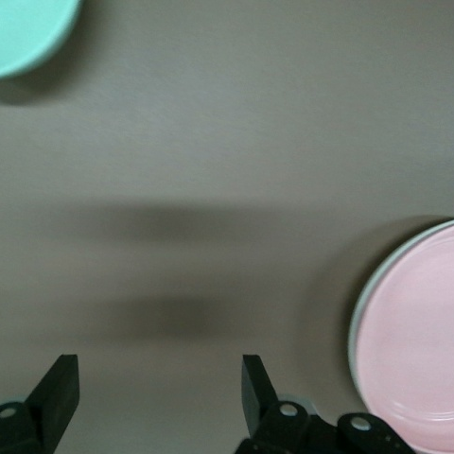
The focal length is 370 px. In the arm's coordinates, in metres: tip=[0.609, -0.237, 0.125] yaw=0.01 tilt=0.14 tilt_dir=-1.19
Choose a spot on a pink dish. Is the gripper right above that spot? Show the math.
Pink dish: at (416, 330)
Spot straight below the gripper: (161, 273)
Gap right in the picture: about 0.211 m
Gap up in the picture: about -0.055 m
Picture right, in the arm's axes = (cos(yaw), sin(yaw)) = (cos(0.01), sin(0.01)) = (1.000, 0.010)
Picture up, in the arm's axes = (-sin(yaw), cos(yaw)) = (-0.010, 1.000)
Move = gap right * picture right + gap up * picture up = 0.211 * (1.000, 0.010) + (-0.055) * (-0.010, 1.000) = (0.212, -0.053) m
Target = tip + move = (0.609, -0.237) + (0.212, -0.053) = (0.821, -0.290) m
Length of the move = sqrt(0.212^2 + (-0.053)^2) = 0.219 m
Lined up (within 0.02 m)? 0.219 >= 0.02, so no
